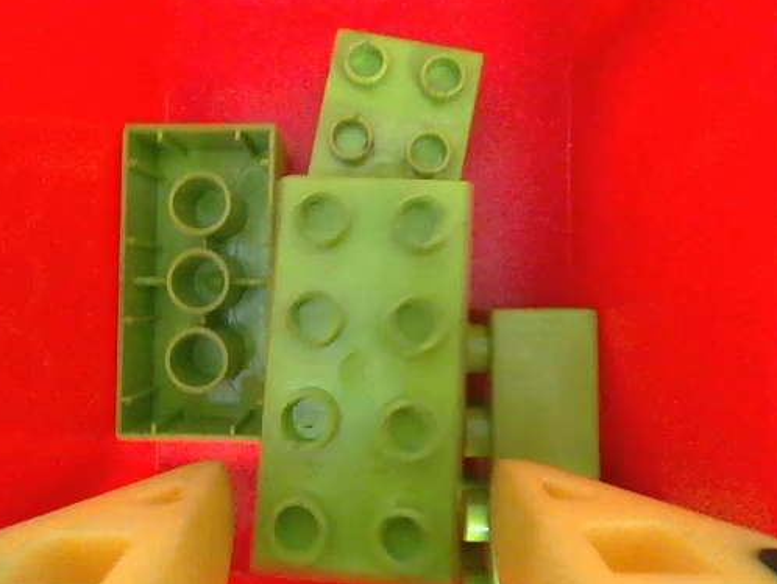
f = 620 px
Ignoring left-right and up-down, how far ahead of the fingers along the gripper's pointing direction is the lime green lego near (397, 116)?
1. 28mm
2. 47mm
2. 47mm
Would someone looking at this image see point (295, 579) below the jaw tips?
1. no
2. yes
2. yes
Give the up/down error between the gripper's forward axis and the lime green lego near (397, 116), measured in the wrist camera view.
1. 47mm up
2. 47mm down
1. 47mm up
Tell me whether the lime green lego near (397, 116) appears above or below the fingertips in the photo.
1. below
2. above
2. above
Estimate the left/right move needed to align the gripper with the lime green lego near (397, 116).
7mm to the right
